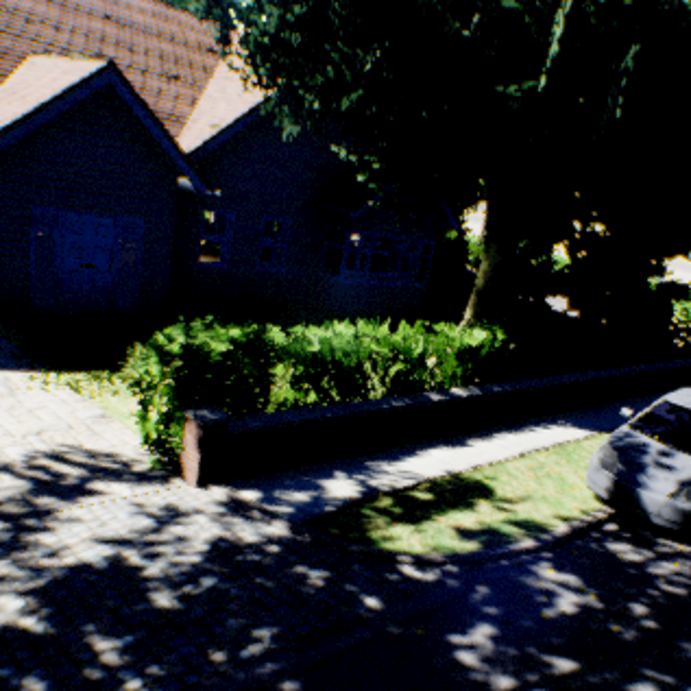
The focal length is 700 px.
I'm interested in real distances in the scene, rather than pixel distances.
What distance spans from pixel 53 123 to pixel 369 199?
28.9 feet

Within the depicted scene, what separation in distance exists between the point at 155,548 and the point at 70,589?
107 cm

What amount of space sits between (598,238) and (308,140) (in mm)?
9606

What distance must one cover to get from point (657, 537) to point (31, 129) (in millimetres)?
13730

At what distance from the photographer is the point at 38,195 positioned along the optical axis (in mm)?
15723

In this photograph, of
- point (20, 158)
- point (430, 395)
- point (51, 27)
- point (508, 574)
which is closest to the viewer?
point (508, 574)

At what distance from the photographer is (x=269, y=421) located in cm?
962

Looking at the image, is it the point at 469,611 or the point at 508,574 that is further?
the point at 508,574

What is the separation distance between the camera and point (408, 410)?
38.3 ft

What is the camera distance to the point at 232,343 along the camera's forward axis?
32.3 ft

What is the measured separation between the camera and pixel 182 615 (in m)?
6.36

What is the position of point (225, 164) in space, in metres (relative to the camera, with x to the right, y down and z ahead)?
(-3.12, -4.71, 19.84)

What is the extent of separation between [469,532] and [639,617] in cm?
229

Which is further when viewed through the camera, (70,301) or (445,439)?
(70,301)

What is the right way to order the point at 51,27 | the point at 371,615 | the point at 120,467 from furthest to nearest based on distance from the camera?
the point at 51,27, the point at 120,467, the point at 371,615

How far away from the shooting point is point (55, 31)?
19058 millimetres

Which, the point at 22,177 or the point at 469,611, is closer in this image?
the point at 469,611

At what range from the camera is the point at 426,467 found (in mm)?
10746

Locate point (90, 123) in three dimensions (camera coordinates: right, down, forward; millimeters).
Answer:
(-5333, -4592, 16070)

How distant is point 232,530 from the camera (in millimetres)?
8011

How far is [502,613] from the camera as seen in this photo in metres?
7.17

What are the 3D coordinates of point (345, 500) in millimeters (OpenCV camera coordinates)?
(22, 2097, 9144)

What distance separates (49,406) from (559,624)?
8.08 metres
